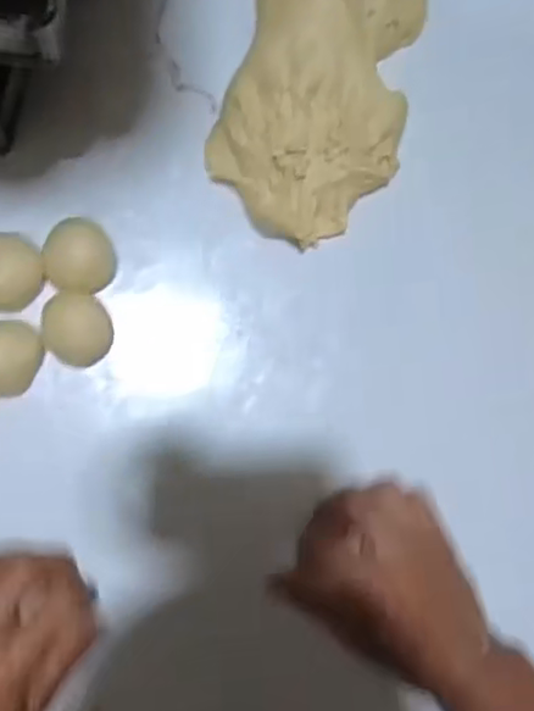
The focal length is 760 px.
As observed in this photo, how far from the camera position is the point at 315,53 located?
1.638 ft

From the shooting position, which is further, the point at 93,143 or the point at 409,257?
the point at 409,257

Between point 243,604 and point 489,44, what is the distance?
71.8cm

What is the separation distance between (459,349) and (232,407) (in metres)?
0.55

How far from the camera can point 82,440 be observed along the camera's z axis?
50.0cm

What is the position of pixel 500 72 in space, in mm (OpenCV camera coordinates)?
(284, -343, 910)

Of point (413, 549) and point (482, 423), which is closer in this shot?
point (413, 549)

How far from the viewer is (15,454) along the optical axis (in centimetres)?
49.1

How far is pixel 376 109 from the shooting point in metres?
0.51

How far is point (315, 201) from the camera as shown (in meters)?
0.51

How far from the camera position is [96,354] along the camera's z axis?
50.1 cm

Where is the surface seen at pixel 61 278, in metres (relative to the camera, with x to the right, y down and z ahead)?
(-0.132, -0.049, 0.486)

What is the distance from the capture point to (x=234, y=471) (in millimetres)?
515

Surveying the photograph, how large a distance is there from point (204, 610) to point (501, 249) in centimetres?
64.3

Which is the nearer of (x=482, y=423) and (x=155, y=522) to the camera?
(x=155, y=522)

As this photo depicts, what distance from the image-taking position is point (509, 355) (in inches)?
37.82

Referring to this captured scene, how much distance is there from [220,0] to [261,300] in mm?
214

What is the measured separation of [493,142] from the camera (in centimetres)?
94.3

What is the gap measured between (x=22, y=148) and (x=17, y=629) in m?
0.30

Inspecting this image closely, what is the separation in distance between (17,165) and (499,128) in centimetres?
64.4

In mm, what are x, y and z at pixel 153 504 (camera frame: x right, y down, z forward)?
(-76, 99, 510)
